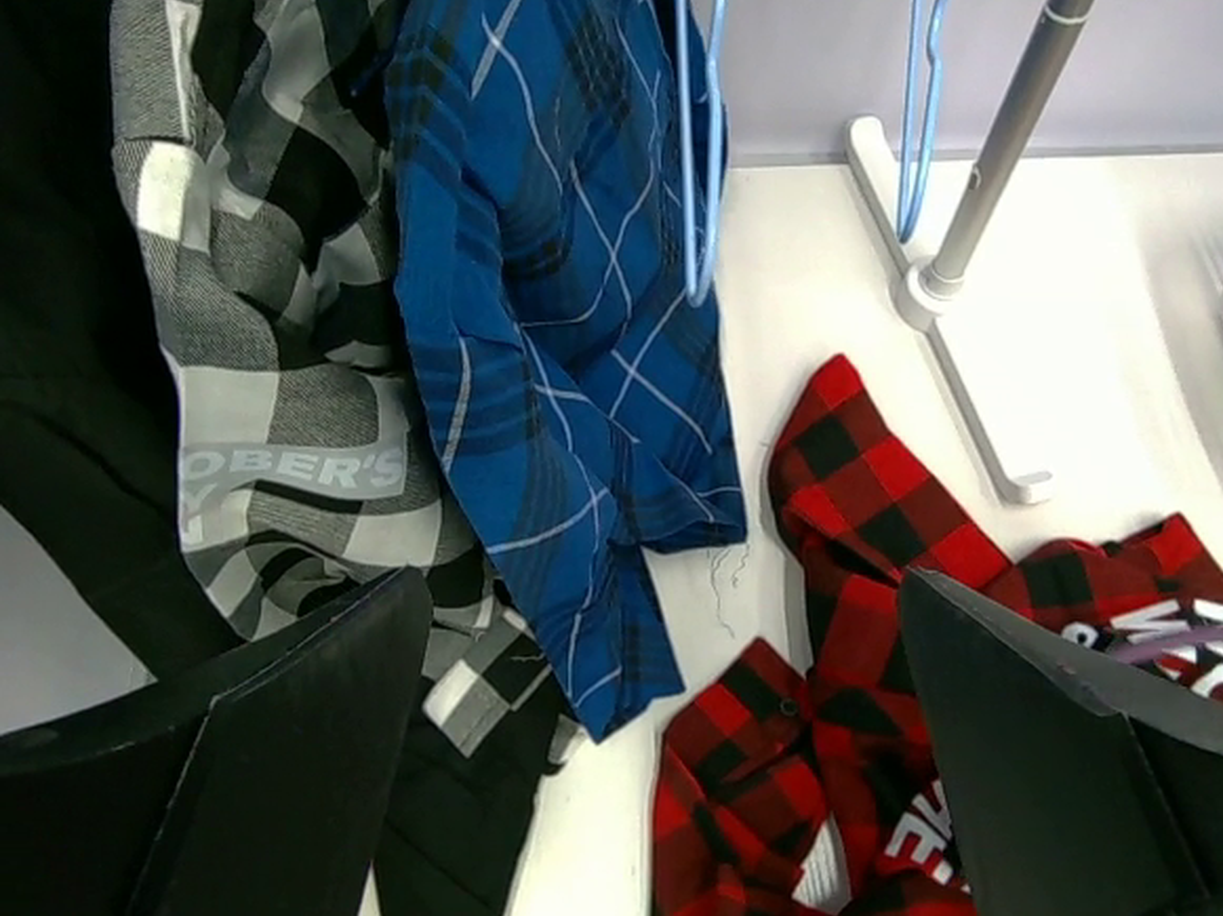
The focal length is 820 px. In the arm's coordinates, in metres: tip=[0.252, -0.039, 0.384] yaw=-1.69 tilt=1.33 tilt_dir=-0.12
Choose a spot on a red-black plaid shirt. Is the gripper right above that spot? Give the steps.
Red-black plaid shirt: at (773, 752)
Spot straight below the gripper: (641, 799)
Error right in the picture ≈ 0.078 m
Error up in the picture ≈ 0.028 m
Picture right, in the arm's axes = (cos(yaw), sin(yaw)) = (cos(-1.69), sin(-1.69)) = (-0.119, -0.993)
Picture up, in the arm's axes = (-sin(yaw), cos(yaw)) = (0.993, -0.119)
Move = error right × picture right + error up × picture up = 0.078 × (-0.119, -0.993) + 0.028 × (0.993, -0.119) = (0.019, -0.081) m
Target = tip + move = (0.252, -0.039) + (0.019, -0.081) = (0.271, -0.120) m
Distance to move = √(0.019² + (-0.081)²) = 0.083 m
Lined up (within 0.02 m)? 0.083 ≥ 0.02, so no
